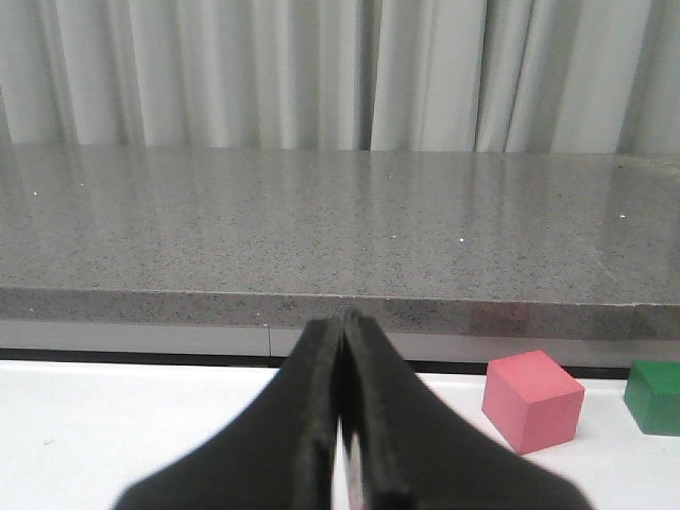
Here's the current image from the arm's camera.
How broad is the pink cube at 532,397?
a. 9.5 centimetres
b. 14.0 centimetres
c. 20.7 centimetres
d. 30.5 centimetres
a. 9.5 centimetres

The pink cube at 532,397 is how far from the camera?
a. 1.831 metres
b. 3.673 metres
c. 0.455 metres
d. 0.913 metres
c. 0.455 metres

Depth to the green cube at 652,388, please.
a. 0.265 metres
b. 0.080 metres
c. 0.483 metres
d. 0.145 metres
c. 0.483 metres

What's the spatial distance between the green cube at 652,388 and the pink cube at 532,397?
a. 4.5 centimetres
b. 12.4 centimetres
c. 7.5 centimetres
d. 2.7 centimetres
b. 12.4 centimetres

